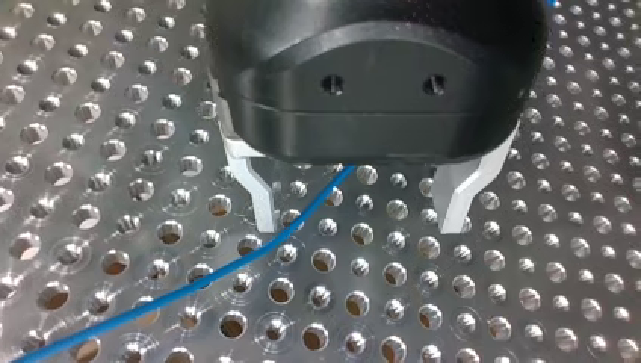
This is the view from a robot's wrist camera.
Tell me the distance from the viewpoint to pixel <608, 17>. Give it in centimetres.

29.4

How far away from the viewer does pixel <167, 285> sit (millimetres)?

155

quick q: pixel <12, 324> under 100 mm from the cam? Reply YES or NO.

NO

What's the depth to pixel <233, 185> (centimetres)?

17.8

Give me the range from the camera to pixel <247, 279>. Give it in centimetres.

16.3

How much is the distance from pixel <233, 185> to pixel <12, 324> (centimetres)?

8.3

